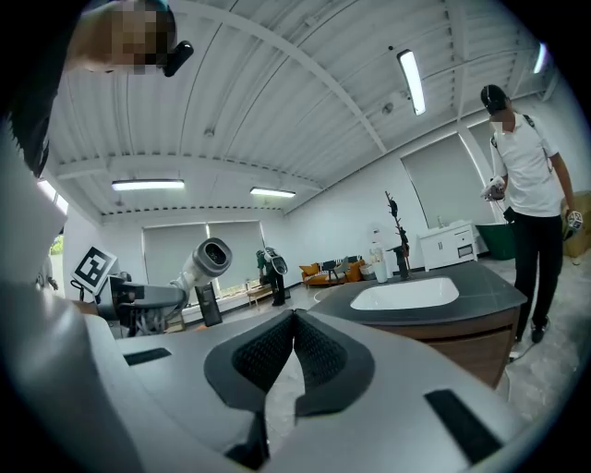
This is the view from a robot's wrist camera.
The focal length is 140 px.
- depth diff pixel (190, 199) - pixel (419, 224): 1.2 feet
- camera-to-pixel (416, 226) distance: 8.0 feet
- camera-to-pixel (209, 143) distance: 5.4 feet
- Euclidean distance pixel (209, 143) to pixel (416, 226): 13.6 feet
- pixel (233, 127) → pixel (419, 224) length: 12.5 feet
- lens-to-pixel (244, 312) distance: 10.0 feet
- pixel (233, 127) depth estimate: 5.0 feet
